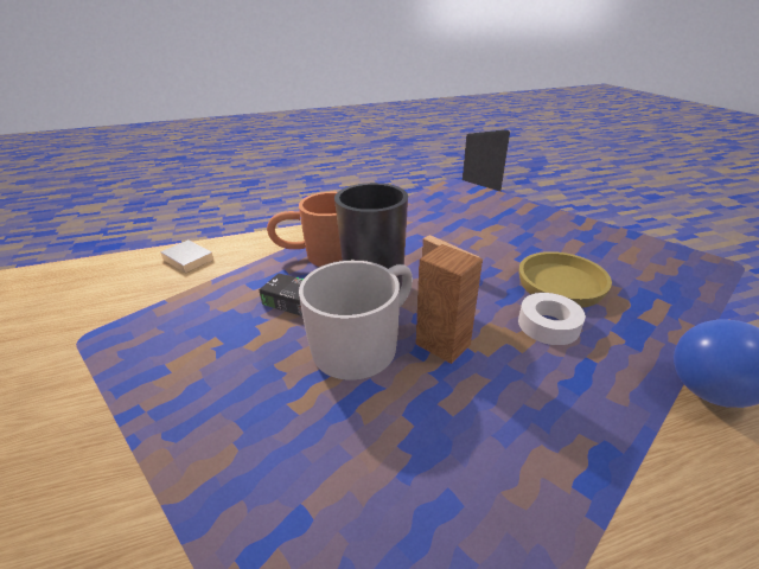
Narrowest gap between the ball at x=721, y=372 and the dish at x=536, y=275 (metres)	0.089
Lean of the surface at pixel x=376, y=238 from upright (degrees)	2
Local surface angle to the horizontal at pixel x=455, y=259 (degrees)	0
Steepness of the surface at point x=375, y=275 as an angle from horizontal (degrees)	90
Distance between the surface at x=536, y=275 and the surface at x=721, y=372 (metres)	0.208
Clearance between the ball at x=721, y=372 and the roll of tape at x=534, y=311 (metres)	0.072
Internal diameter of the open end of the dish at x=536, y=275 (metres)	0.087
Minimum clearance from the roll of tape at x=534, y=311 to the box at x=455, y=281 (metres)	0.058
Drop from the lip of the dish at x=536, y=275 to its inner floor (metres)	0.013
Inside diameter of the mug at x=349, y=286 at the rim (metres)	0.078
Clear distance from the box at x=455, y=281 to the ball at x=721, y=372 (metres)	0.160
